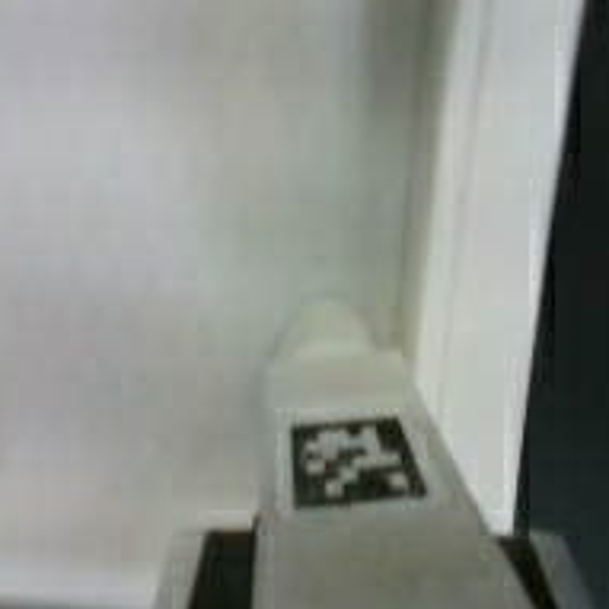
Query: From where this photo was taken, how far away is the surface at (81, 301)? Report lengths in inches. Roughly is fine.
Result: 6
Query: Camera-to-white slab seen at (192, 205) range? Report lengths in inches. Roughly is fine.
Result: 6
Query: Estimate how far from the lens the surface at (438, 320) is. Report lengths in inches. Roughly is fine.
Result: 5
